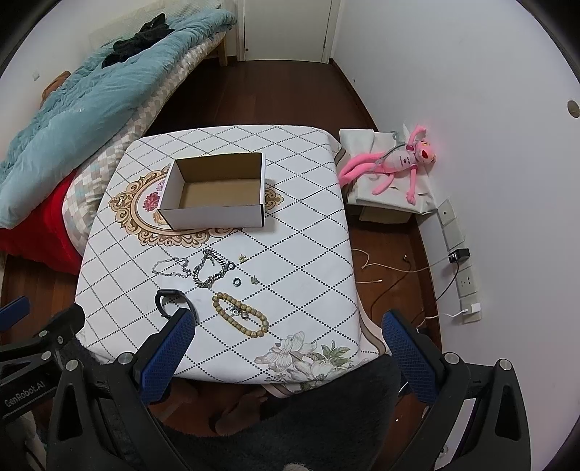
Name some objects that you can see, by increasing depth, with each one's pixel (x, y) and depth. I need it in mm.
- black ring: [161, 293]; 313 mm
- wooden bead bracelet: [244, 310]; 334 mm
- white cardboard box: [226, 190]; 426 mm
- black power adapter: [458, 255]; 550 mm
- pink panther plush toy: [402, 157]; 748 mm

